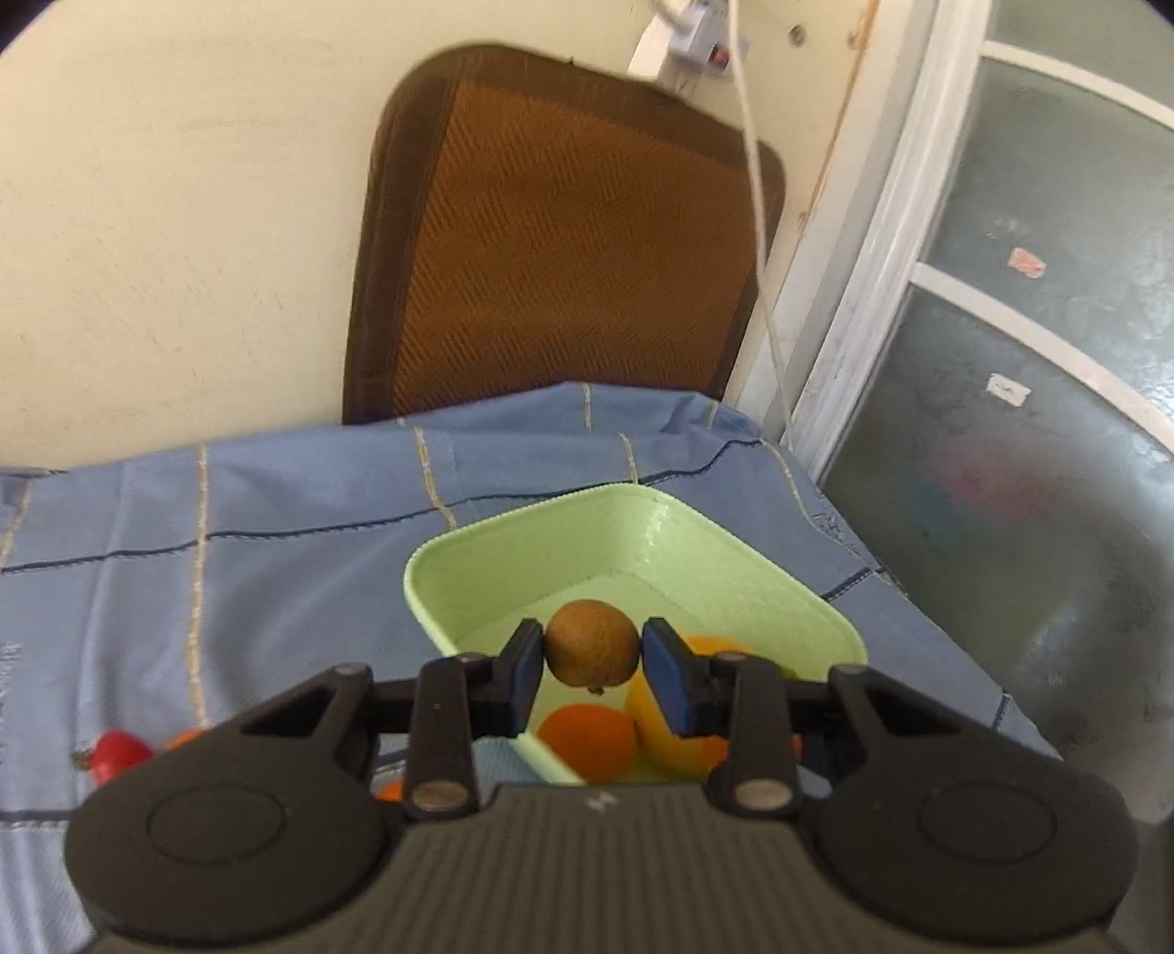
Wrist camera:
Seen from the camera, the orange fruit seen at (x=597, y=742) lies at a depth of 18.5 cm.
